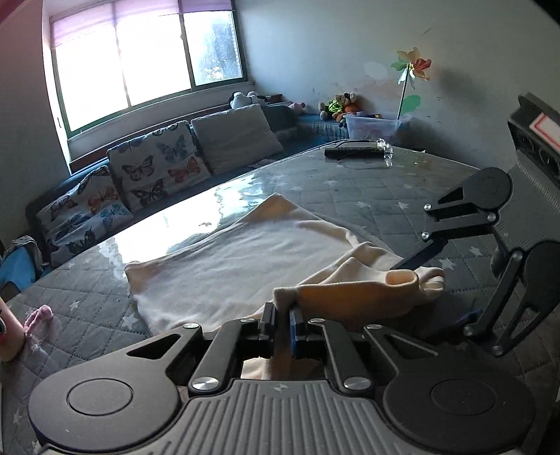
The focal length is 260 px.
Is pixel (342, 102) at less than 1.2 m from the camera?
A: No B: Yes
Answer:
A
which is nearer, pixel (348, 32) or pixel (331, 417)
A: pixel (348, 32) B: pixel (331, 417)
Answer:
B
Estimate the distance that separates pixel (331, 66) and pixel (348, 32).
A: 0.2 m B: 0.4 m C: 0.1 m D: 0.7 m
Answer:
B
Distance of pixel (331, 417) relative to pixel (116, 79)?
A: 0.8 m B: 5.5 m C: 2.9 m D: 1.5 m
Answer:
C
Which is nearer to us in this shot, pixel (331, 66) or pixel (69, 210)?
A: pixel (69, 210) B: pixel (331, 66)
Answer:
A
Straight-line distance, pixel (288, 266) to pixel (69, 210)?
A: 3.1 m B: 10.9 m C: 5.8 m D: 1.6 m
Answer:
D
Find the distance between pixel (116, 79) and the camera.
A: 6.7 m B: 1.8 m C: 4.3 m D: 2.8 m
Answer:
B
